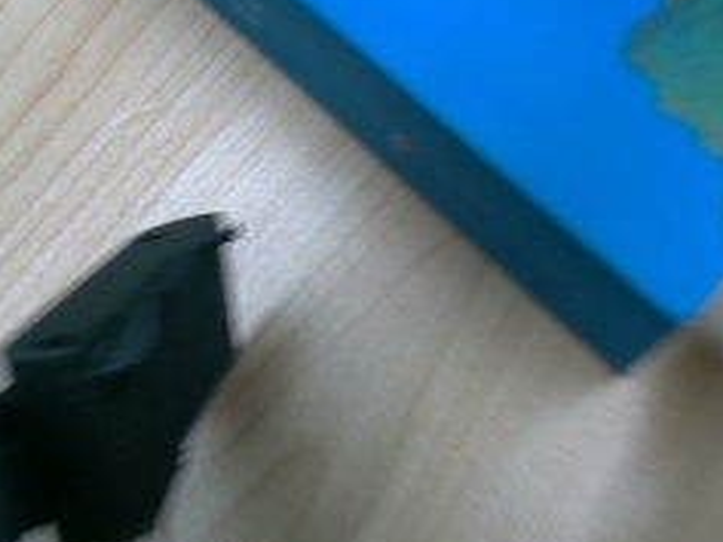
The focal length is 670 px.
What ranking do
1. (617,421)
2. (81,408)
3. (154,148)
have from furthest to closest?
(154,148) → (617,421) → (81,408)

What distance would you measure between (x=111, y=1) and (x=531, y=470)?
118 millimetres

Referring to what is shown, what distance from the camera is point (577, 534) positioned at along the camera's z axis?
92 millimetres

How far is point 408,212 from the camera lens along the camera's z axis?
0.114 m

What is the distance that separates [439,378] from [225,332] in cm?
3.3

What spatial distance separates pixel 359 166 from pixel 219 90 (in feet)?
0.102

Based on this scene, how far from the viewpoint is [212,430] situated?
4.07 inches

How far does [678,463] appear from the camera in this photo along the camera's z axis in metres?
0.094

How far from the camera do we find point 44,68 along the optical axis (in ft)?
0.433

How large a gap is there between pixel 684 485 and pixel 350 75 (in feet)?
0.261

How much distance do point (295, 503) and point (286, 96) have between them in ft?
0.234

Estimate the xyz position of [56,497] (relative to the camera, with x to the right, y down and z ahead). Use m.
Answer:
(-0.029, 0.022, 0.069)

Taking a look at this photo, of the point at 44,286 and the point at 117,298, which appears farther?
the point at 44,286

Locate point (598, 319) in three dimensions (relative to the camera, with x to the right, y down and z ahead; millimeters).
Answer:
(35, 7, 93)

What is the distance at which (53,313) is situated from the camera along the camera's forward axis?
7.3cm

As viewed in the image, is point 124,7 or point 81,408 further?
point 124,7

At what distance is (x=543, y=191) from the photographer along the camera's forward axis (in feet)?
0.274

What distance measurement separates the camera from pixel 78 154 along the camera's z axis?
0.124 meters

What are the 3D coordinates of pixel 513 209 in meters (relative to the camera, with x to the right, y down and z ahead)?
(0.021, -0.008, 0.090)

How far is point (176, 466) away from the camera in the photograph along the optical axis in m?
0.079

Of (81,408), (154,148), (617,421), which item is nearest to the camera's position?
(81,408)

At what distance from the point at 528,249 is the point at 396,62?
0.032 metres

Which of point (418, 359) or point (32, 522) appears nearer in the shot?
point (32, 522)
